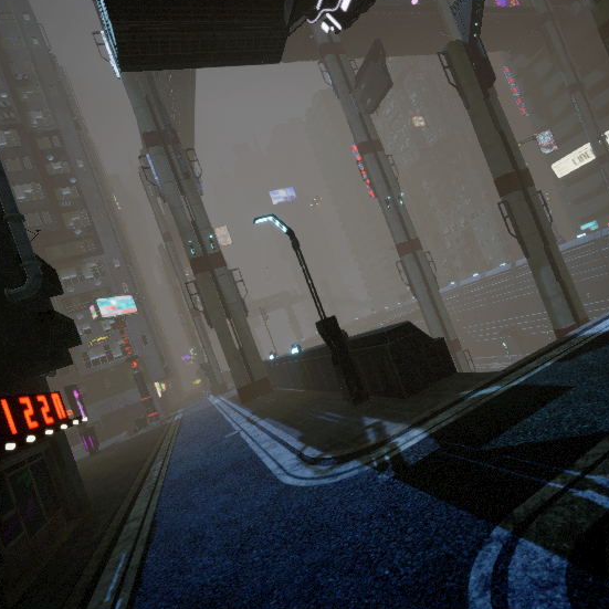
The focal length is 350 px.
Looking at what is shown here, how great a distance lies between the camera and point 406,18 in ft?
121

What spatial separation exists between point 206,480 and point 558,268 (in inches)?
808

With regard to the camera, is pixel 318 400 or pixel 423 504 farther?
pixel 318 400

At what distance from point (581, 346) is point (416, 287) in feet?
67.6

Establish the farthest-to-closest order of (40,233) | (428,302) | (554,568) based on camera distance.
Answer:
(40,233) → (428,302) → (554,568)

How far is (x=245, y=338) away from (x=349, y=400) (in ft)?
44.4

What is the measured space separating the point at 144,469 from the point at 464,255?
7915 centimetres

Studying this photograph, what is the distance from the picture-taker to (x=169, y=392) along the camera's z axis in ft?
204

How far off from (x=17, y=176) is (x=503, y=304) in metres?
64.2

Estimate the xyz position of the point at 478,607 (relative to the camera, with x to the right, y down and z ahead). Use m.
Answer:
(1.47, 2.57, 2.81)

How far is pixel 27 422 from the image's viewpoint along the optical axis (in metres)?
8.31

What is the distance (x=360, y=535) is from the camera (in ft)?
14.5

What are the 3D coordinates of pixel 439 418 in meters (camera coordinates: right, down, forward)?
(2.92, 2.46, 7.35)

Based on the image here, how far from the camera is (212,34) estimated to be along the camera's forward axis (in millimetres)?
12746

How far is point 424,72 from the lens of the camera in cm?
7256

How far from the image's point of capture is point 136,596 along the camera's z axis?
512cm

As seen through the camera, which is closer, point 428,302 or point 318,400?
point 318,400

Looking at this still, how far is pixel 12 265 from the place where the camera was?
24.4 ft

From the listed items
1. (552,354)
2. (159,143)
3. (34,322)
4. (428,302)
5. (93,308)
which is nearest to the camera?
(34,322)

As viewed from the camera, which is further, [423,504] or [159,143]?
[159,143]

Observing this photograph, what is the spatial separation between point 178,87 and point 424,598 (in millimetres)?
41765

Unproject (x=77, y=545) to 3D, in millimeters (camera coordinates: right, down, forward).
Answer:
(-5174, 5553, 8170)

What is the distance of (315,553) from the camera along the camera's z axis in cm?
444
